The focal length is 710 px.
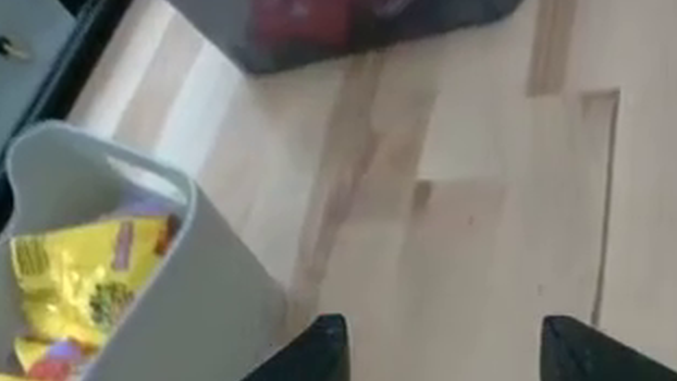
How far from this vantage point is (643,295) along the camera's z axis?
0.246 metres

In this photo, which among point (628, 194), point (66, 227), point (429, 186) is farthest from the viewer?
point (66, 227)

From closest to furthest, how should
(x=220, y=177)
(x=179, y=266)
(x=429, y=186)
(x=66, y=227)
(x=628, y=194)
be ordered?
(x=179, y=266), (x=628, y=194), (x=429, y=186), (x=66, y=227), (x=220, y=177)

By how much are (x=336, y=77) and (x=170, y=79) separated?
0.127m

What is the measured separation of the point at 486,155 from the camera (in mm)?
314

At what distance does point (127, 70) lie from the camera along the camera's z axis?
491mm

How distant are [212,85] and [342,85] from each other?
0.095m

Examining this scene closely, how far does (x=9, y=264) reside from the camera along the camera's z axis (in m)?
0.342

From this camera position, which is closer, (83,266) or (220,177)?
(83,266)

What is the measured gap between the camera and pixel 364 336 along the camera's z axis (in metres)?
0.289

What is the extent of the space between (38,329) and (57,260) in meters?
0.037

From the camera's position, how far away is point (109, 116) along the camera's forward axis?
467 millimetres

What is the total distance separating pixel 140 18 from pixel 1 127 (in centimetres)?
209.4

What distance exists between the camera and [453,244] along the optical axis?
0.966ft

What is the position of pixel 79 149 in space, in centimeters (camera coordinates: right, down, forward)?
(-11.7, -1.9, 32.9)

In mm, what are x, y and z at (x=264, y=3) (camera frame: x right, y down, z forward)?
(-38, -96, 371)

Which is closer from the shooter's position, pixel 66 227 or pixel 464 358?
pixel 464 358

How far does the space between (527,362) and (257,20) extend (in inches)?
9.07

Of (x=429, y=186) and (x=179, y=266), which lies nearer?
(x=179, y=266)

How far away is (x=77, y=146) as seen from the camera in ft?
1.084

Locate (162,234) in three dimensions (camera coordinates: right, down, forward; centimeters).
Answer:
(-7.9, 2.0, 32.4)

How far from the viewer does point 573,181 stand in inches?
11.25

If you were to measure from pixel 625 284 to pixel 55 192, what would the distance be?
0.261 meters
